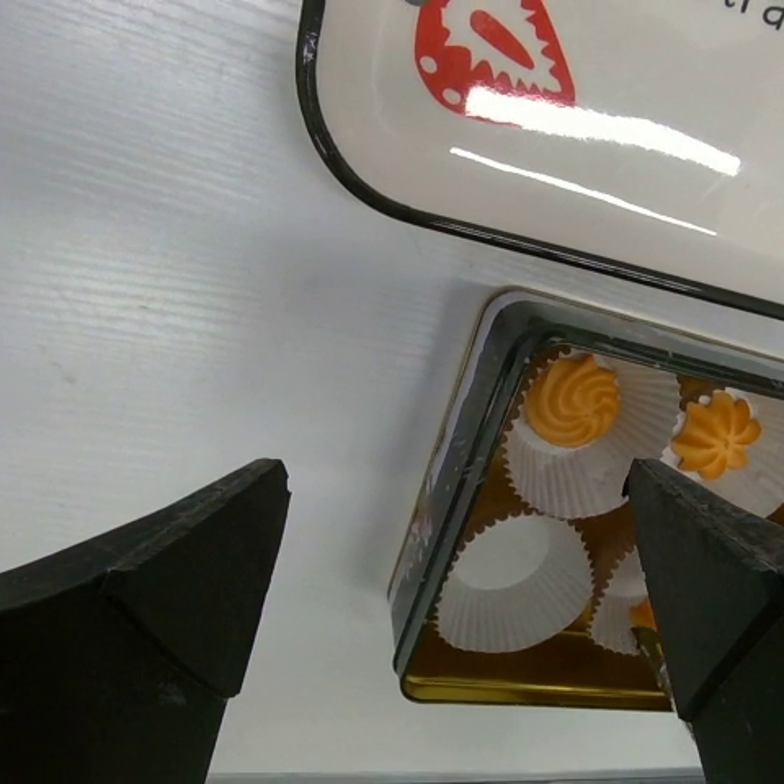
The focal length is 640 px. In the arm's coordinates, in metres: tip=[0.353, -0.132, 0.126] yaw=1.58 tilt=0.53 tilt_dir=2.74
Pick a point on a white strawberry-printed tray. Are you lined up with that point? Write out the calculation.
White strawberry-printed tray: pixel (776, 159)
Where the gripper would land: (400, 331)
Gap right in the picture ≈ 0.150 m
Gap up in the picture ≈ 0.063 m
Picture right, in the arm's axes = (cos(yaw), sin(yaw)) = (cos(1.58), sin(1.58)) = (-0.009, 1.000)
Picture up, in the arm's axes = (-sin(yaw), cos(yaw)) = (-1.000, -0.009)
Move = gap right × picture right + gap up × picture up = 0.150 × (-0.009, 1.000) + 0.063 × (-1.000, -0.009) = (-0.064, 0.149) m
Goal = tip + move = (0.353, -0.132) + (-0.064, 0.149) = (0.289, 0.017) m
Distance to move = √((-0.064)² + 0.149²) = 0.162 m
Lined up (within 0.02 m)? 0.162 ≥ 0.02, so no
